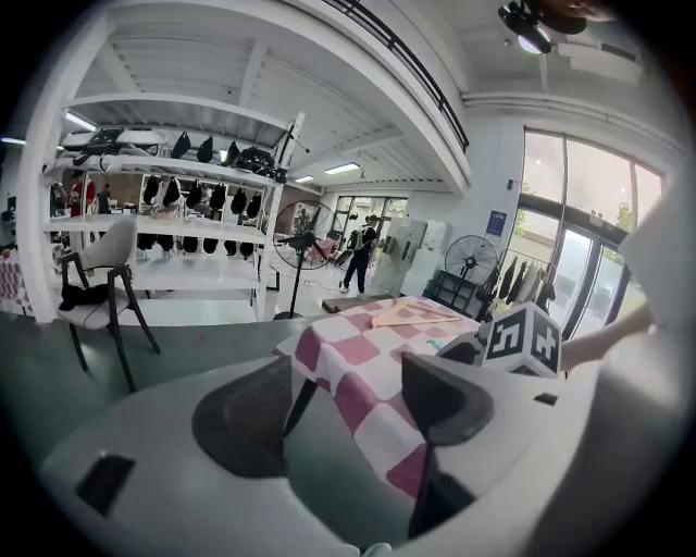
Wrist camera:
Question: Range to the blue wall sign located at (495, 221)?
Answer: 235 centimeters

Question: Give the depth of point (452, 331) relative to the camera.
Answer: 45 centimeters

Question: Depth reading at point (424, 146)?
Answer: 172 centimeters

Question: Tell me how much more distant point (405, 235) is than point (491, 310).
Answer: 113 centimeters

